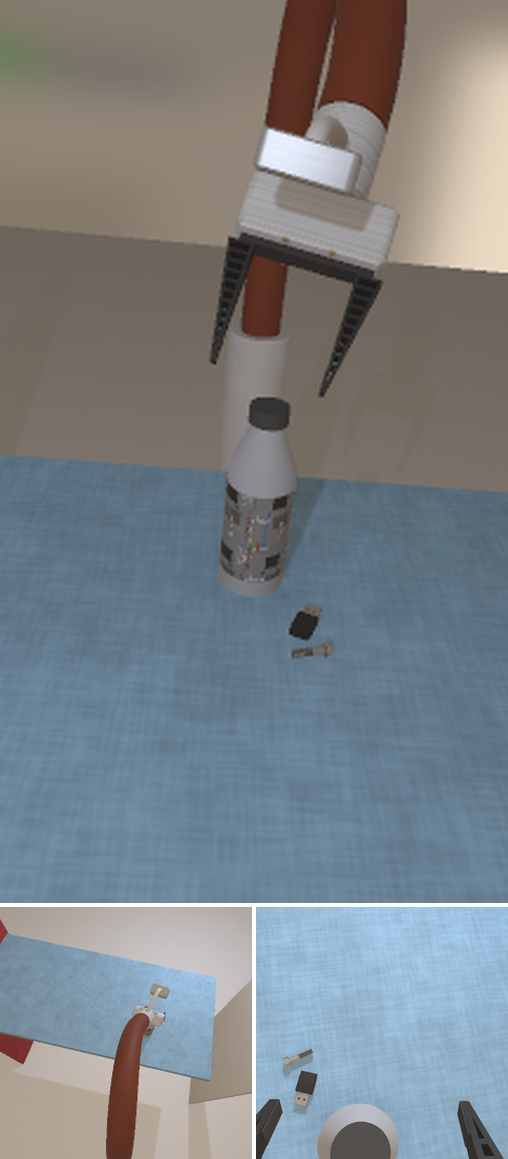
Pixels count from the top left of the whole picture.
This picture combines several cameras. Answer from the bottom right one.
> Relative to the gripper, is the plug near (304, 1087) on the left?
Yep
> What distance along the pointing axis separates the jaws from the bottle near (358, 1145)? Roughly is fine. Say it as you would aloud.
Eight millimetres
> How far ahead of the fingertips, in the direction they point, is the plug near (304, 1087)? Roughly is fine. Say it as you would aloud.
One hundred thirty-seven millimetres
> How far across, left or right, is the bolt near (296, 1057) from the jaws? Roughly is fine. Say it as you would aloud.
Left ninety millimetres
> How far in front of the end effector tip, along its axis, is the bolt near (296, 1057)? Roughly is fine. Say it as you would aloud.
One hundred fifty-seven millimetres
